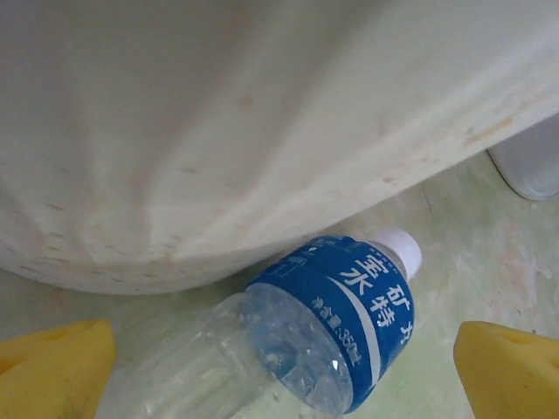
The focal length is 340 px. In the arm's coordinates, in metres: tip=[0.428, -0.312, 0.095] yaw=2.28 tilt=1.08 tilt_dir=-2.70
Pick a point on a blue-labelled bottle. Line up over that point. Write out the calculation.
Blue-labelled bottle: pixel (298, 346)
Going straight down, the gripper lands at: (209, 347)
Error right in the picture ~ 0.015 m
Error up in the picture ~ -0.005 m
Picture right, in the arm's axes = (cos(yaw), sin(yaw)) = (cos(2.28), sin(2.28)) = (-0.651, 0.759)
Picture up, in the arm's axes = (-sin(yaw), cos(yaw)) = (-0.759, -0.651)
Move = error right * picture right + error up * picture up = 0.015 * (-0.651, 0.759) + (-0.005) * (-0.759, -0.651) = (-0.006, 0.015) m
New position = tip + move = (0.428, -0.312) + (-0.006, 0.015) = (0.422, -0.297) m
Distance to move = sqrt((-0.006)**2 + 0.015**2) = 0.016 m
Lined up before the move (within 0.02 m)? 0.016 < 0.02, so yes
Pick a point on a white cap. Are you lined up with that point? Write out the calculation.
White cap: pixel (395, 239)
Going straight down, the gripper lands at: (209, 347)
Error right in the picture ~ 0.080 m
Error up in the picture ~ 0.054 m
Picture right, in the arm's axes = (cos(yaw), sin(yaw)) = (cos(2.28), sin(2.28)) = (-0.651, 0.759)
Picture up, in the arm's axes = (-sin(yaw), cos(yaw)) = (-0.759, -0.651)
Move = error right * picture right + error up * picture up = 0.080 * (-0.651, 0.759) + 0.054 * (-0.759, -0.651) = (-0.093, 0.026) m
New position = tip + move = (0.428, -0.312) + (-0.093, 0.026) = (0.335, -0.286) m
Distance to move = sqrt((-0.093)**2 + 0.026**2) = 0.097 m
Lined up (within 0.02 m)? 0.097 >= 0.02, so no
